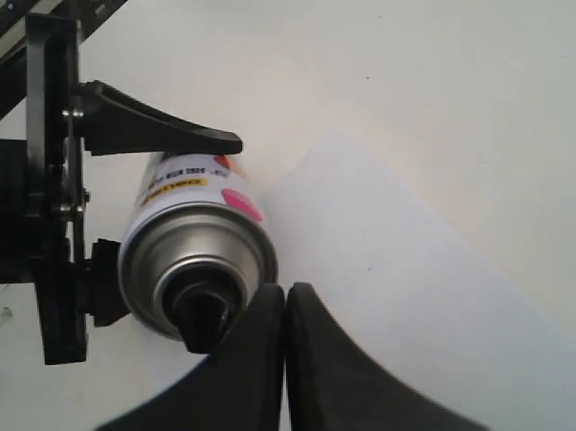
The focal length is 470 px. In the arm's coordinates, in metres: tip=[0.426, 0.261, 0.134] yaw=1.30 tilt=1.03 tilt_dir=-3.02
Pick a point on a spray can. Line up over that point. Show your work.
Spray can: pixel (196, 252)
Spot straight below the gripper: (442, 422)
Error right in the image ≈ -0.056 m
Error up in the image ≈ 0.051 m
Image right, in the arm's axes = (cos(yaw), sin(yaw)) = (cos(1.30), sin(1.30)) = (0.267, 0.964)
Image up, in the arm's axes = (-sin(yaw), cos(yaw)) = (-0.964, 0.267)
Move = error right · image right + error up · image up = -0.056 · (0.267, 0.964) + 0.051 · (-0.964, 0.267) = (-0.064, -0.040) m
New position = tip + move = (0.426, 0.261) + (-0.064, -0.040) = (0.362, 0.221) m
Distance to move = √((-0.064)² + (-0.040)²) = 0.075 m
Lined up before the move (within 0.02 m)? 0.075 ≥ 0.02, so no
